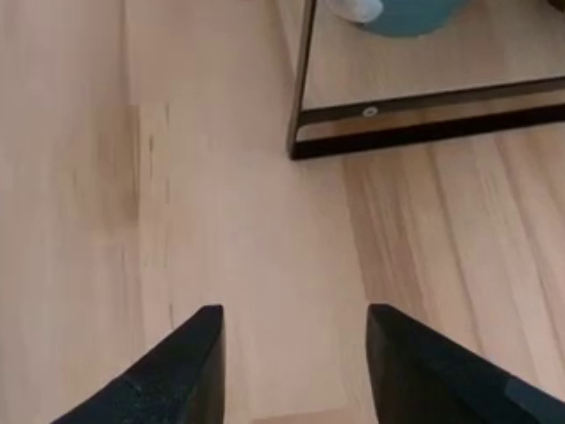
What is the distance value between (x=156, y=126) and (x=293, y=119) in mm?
84

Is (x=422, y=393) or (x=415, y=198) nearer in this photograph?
(x=422, y=393)

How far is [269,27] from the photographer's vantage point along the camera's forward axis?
0.345 meters

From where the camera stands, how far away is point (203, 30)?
342mm

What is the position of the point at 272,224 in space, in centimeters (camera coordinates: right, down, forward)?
(-0.5, 0.7, 29.8)

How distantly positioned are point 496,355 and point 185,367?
0.238m

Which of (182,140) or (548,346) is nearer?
(548,346)

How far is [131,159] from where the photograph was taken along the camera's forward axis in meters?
0.308

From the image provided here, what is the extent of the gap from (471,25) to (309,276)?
0.149 meters

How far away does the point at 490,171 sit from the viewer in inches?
12.38

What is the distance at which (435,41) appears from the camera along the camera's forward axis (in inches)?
11.28

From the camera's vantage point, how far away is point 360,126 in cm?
31.0

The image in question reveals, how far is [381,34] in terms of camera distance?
11.27 inches

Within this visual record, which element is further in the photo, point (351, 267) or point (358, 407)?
point (351, 267)

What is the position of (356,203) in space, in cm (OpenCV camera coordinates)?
(3.9, -0.4, 30.4)

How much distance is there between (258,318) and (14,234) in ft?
0.446

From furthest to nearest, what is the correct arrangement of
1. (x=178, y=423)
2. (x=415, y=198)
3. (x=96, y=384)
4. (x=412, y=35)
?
(x=415, y=198), (x=412, y=35), (x=96, y=384), (x=178, y=423)

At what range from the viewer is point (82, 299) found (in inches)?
10.96

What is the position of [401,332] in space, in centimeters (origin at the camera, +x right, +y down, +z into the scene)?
(1.9, 2.0, 9.3)

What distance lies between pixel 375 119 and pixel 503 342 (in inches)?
5.17

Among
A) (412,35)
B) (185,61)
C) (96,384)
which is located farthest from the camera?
(185,61)

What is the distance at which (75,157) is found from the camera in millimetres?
307

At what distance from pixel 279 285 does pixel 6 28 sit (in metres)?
0.229
